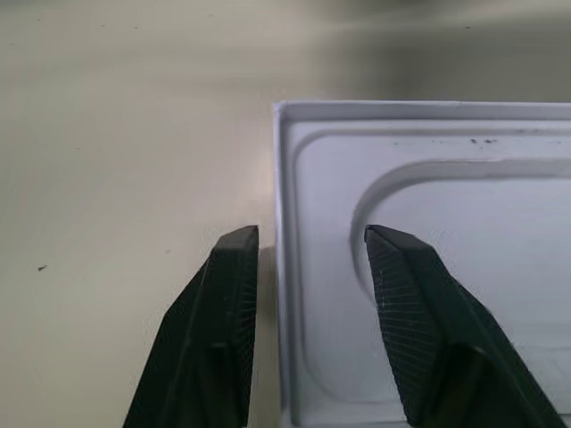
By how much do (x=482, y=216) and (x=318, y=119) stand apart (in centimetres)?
6.2

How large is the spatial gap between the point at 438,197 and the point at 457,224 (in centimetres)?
1.0

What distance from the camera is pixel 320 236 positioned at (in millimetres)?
102

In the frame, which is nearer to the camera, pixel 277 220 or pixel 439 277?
pixel 439 277

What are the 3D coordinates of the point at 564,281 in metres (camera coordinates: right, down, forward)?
(0.086, 0.021, 0.106)

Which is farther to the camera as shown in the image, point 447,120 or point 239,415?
point 447,120

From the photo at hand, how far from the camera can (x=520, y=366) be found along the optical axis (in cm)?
5.9

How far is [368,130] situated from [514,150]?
49 mm

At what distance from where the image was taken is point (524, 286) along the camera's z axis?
0.11 meters

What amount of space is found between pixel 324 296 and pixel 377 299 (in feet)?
0.06

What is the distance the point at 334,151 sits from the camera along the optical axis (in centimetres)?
11.2

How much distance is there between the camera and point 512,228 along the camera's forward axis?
0.11 metres

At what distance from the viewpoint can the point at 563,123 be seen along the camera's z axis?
0.12m

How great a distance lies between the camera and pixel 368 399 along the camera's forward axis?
0.09m

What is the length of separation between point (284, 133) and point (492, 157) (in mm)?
69

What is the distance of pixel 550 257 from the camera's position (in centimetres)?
10.9

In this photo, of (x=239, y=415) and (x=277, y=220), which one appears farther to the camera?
(x=277, y=220)

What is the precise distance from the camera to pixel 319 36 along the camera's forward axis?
0.497ft

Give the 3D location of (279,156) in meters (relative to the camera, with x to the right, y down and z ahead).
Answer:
(0.000, -0.018, 0.111)

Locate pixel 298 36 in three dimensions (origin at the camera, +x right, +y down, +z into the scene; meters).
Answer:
(0.007, -0.077, 0.151)

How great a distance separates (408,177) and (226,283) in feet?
0.24
